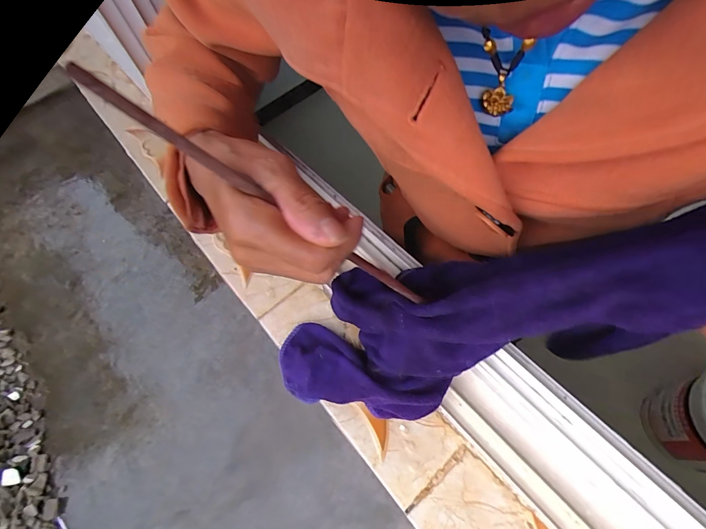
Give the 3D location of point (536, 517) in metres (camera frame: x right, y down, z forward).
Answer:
(0.127, 0.175, 0.247)

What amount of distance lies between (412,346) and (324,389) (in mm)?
80

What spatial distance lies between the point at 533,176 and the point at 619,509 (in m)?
0.225

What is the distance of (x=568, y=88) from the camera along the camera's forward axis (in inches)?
7.91

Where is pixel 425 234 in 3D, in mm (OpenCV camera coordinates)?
(94, -39, 462)

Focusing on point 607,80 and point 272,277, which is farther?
point 272,277

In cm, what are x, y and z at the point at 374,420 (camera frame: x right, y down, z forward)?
(1.7, 12.6, 28.7)

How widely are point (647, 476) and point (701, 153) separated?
0.205m

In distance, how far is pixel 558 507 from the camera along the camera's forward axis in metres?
0.244

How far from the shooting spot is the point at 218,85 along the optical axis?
29.8 cm

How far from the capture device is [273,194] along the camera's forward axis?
202 millimetres

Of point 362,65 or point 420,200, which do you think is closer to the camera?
point 362,65

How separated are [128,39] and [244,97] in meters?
0.180

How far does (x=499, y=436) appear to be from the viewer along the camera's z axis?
0.270 m

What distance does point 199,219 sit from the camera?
299 mm

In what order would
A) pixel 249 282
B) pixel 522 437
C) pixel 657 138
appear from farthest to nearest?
pixel 249 282
pixel 522 437
pixel 657 138

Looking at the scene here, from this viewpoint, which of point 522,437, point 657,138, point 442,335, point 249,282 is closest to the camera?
point 657,138

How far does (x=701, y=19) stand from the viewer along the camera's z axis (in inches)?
5.52

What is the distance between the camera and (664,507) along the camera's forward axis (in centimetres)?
22.9

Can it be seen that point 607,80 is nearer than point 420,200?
Yes

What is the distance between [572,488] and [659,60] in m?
0.261

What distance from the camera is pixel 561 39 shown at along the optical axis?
7.39 inches

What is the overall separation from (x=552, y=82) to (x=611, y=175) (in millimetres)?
62
